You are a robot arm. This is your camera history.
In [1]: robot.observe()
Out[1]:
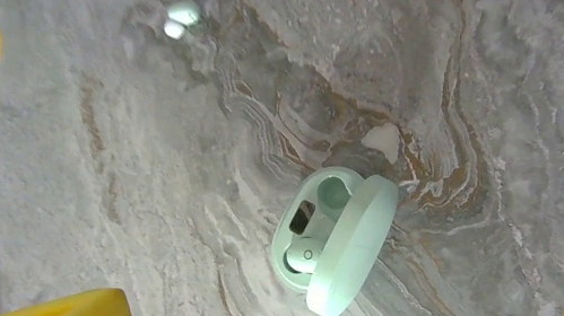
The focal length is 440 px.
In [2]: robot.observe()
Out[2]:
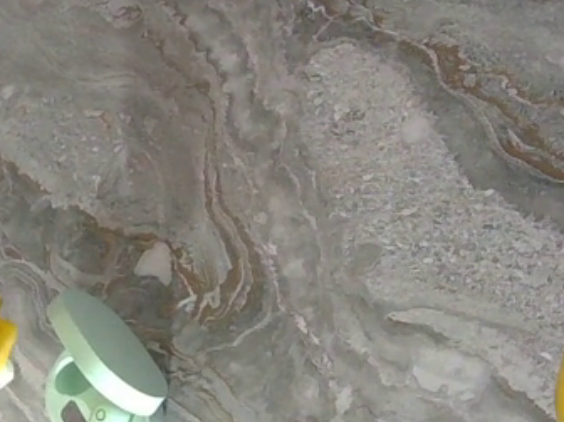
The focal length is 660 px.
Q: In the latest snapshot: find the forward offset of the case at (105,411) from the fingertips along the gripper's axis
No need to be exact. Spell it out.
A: Eleven centimetres.
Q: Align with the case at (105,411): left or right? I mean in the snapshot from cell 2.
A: Left.
